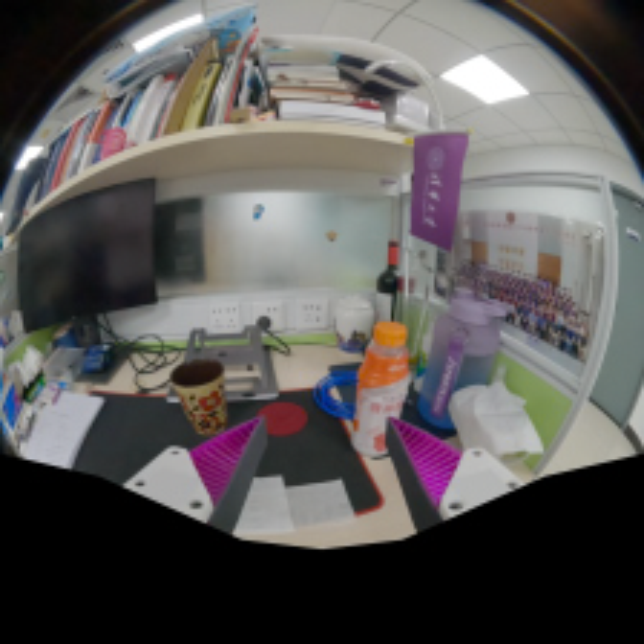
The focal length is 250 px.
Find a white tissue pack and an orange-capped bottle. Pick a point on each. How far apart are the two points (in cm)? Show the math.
White tissue pack: at (495, 424), depth ≈ 23.4 cm
Orange-capped bottle: at (380, 383), depth ≈ 27.6 cm
Offset across the image ≈ 15.7 cm
Depth offset = 27.6 − 23.4 = 4.2 cm
Distance = √(offset across the image² + depth offset²) = √(15.7² + 4.2²) = 16.3 cm
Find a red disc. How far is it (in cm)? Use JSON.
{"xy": [286, 421], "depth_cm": 41.4}
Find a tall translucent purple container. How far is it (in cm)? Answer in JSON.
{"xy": [461, 352], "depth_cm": 31.9}
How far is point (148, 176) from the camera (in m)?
0.41
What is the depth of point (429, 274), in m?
0.51
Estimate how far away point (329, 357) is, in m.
0.63
